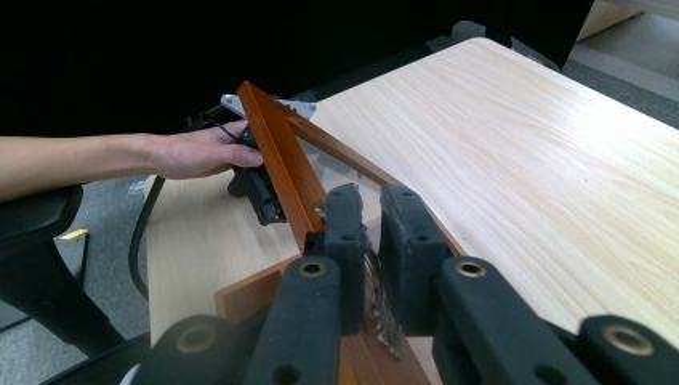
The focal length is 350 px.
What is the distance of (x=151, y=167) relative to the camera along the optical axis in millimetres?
368

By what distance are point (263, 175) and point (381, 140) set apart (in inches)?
7.30

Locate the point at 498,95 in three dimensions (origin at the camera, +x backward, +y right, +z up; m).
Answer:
(-0.484, 0.223, 0.135)

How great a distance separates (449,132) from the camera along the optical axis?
1.492 feet

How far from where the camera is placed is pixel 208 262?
0.39m

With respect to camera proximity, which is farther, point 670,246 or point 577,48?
point 577,48

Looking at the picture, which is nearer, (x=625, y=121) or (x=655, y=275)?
(x=655, y=275)

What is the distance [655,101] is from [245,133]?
1.66m

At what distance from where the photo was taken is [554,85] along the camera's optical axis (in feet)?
1.55

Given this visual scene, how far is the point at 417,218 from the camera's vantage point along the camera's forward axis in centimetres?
8.6

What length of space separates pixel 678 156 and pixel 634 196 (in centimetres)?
7.9

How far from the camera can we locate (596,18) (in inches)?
63.72

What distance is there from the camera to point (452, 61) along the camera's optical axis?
56.2 centimetres

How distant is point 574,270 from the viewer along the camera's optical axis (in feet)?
1.00

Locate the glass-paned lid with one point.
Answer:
[281, 161]

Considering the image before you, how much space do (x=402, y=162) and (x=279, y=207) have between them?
17.1cm

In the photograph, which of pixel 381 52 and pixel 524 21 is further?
pixel 524 21

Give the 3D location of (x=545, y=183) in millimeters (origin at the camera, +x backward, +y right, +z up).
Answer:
(-371, 221, 9)
